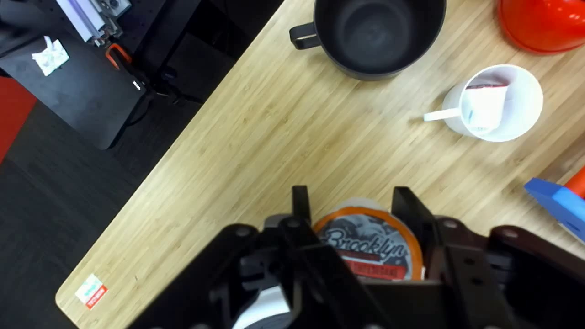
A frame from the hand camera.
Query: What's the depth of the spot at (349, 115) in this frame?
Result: roughly 435 mm
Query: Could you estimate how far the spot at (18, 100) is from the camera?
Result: roughly 1441 mm
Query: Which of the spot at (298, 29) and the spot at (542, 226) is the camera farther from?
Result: the spot at (542, 226)
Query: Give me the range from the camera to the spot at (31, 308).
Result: roughly 1706 mm
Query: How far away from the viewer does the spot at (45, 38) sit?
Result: roughly 591 mm
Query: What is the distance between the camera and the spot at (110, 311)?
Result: roughly 529 mm
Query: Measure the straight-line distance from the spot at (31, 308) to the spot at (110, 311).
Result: roughly 1650 mm
